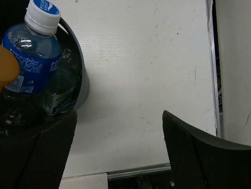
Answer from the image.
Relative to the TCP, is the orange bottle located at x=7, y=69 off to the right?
no
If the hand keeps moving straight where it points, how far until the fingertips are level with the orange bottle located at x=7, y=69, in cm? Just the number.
3.3
